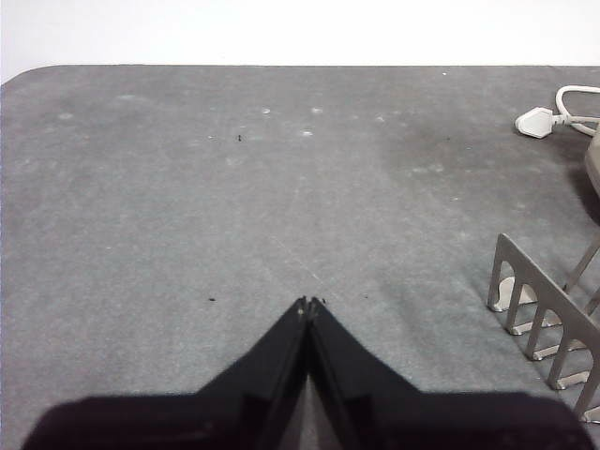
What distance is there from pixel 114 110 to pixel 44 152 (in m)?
0.12

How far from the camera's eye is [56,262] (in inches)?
11.81

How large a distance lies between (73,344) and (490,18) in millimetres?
738

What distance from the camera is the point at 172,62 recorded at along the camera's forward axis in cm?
68.4

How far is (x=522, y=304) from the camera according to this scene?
0.27m

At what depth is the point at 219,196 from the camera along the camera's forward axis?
37.2cm

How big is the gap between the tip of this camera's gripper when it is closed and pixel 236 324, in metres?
0.14

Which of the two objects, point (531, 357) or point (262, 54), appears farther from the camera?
point (262, 54)

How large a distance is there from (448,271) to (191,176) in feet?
0.80

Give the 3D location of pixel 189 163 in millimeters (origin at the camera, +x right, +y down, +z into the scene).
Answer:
(-115, -61, 419)

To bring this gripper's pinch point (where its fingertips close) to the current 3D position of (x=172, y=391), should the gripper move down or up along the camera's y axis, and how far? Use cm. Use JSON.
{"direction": "down", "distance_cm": 5.7}

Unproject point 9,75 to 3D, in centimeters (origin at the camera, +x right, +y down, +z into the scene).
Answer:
(-46.8, -23.7, 67.0)

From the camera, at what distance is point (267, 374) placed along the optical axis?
0.280ft

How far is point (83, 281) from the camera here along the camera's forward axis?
0.28 meters

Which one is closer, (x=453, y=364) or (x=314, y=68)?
(x=453, y=364)

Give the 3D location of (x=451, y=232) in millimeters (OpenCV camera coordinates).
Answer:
(114, 6, 338)

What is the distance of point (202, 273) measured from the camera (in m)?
0.29

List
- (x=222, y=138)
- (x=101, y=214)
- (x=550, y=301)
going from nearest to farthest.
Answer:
(x=550, y=301)
(x=101, y=214)
(x=222, y=138)

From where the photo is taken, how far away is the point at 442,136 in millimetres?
486

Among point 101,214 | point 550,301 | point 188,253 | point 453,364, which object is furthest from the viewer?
point 101,214

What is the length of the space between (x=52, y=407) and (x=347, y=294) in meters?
0.17

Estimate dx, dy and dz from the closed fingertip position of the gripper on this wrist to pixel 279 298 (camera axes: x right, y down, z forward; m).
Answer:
(-0.019, 0.018, 0.153)

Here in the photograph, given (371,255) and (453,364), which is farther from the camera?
(371,255)

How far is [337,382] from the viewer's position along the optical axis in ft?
0.27

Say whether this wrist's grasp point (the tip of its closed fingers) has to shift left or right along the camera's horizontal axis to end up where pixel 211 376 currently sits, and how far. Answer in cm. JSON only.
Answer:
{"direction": "left", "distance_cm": 5.2}

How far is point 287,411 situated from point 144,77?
0.64 meters

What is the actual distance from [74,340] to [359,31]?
61.7 cm
